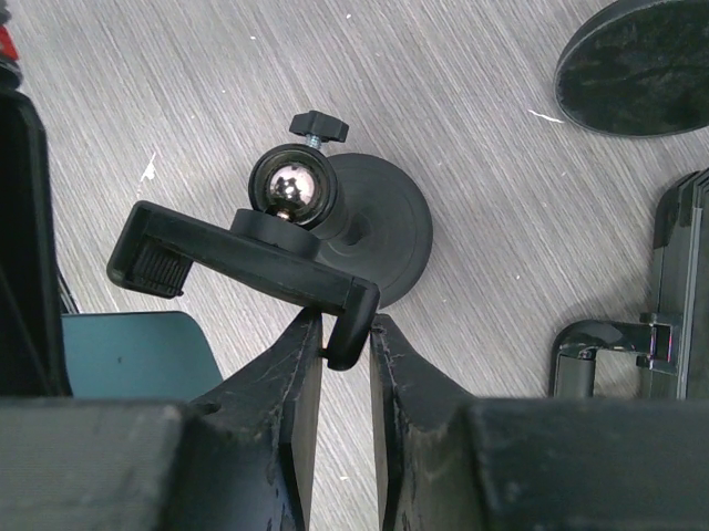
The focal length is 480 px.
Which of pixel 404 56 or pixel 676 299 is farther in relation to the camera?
pixel 404 56

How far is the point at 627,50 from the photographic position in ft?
0.86

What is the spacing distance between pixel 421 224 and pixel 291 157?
0.649 ft

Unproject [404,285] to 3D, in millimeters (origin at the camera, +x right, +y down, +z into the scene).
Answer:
(35, 14, 330)

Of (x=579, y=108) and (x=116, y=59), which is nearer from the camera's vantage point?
(x=579, y=108)

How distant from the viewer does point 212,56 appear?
1.185 feet

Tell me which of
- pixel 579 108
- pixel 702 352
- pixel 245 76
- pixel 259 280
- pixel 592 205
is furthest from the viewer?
pixel 245 76

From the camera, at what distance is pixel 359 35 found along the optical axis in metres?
0.35

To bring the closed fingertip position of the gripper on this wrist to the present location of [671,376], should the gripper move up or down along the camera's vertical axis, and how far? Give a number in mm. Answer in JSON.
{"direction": "down", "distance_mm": 48}

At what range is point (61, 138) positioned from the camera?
0.37m

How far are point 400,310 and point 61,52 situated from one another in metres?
0.33

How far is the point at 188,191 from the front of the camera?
1.183ft

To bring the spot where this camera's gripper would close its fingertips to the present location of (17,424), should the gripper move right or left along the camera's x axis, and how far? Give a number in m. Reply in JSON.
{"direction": "left", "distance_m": 0.021}

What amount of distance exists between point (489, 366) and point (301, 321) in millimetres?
236

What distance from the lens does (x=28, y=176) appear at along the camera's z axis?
87 mm

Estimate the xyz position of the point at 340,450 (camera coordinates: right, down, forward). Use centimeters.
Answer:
(-1.0, 13.4, 34.4)

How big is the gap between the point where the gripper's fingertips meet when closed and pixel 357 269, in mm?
183

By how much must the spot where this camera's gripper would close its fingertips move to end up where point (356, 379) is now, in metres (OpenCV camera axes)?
(0.004, 0.065, 0.195)

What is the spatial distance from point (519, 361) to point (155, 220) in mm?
273

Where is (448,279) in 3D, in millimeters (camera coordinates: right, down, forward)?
(66, 10, 339)

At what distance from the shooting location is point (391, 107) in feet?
1.14

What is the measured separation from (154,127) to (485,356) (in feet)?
0.98

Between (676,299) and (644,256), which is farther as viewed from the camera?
(644,256)

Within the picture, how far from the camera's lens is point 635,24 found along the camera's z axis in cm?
24.4

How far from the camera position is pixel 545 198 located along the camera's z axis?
334 mm

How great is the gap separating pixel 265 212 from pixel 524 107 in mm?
267

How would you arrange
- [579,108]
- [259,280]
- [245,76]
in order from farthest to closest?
[245,76]
[579,108]
[259,280]
